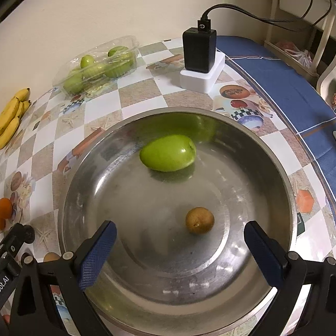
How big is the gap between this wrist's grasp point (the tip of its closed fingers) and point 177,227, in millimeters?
25

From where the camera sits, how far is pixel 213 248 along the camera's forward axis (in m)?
0.134

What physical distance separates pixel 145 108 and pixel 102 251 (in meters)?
0.197

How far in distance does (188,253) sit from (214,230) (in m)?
0.034

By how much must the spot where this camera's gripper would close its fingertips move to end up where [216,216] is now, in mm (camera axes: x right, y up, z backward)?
(38, -3, -20)

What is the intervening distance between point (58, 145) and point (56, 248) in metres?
0.160

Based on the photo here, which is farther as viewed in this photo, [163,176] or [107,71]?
[107,71]

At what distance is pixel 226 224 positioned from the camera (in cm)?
14.1

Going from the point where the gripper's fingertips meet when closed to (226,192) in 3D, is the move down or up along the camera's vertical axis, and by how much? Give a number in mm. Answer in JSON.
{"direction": "up", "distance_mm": 20}

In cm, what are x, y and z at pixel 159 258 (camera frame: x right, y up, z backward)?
(-0.9, -8.7, -13.6)

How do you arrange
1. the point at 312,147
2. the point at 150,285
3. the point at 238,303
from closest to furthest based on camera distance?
the point at 238,303 < the point at 150,285 < the point at 312,147

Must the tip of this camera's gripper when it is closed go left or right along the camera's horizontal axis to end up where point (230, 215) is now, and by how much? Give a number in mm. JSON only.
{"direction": "right", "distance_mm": 52}

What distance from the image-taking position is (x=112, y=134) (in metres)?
0.168

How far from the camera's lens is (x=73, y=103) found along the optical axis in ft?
0.858

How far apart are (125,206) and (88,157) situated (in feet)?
0.223

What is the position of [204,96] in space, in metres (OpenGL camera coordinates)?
(0.054, 0.110, -0.220)

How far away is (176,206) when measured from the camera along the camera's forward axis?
0.156m

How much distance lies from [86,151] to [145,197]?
85mm

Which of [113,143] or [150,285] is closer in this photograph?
[150,285]

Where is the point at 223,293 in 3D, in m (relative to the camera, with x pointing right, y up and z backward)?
(0.052, -0.120, -0.110)

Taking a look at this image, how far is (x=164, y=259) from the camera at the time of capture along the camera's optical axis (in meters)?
0.136

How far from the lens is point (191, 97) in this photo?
0.730 ft

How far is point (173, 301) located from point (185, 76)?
0.285m

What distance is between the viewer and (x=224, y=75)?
24.3cm

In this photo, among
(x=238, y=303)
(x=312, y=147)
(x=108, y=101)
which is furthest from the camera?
(x=108, y=101)

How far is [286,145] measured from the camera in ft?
0.549

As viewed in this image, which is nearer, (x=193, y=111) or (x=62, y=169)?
(x=193, y=111)
